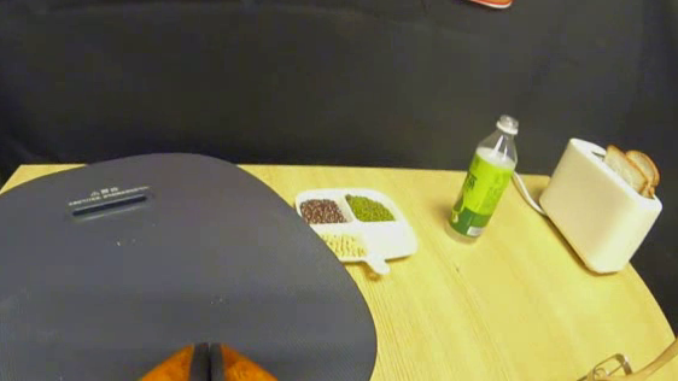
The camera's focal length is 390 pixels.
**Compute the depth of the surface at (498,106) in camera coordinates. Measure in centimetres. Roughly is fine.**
77

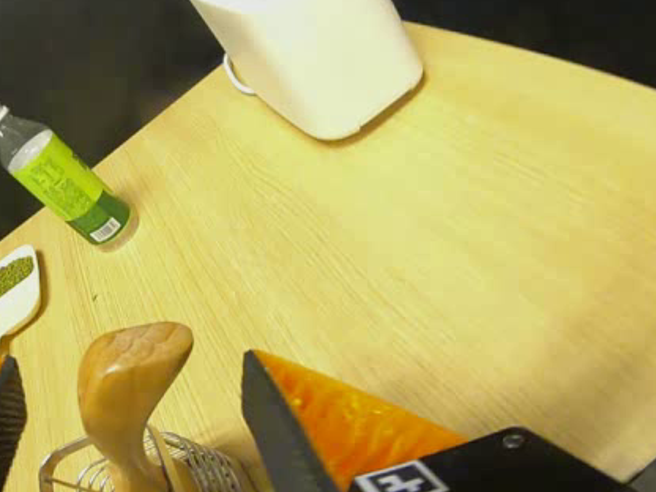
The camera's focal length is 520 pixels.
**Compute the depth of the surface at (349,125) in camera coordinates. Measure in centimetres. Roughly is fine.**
42

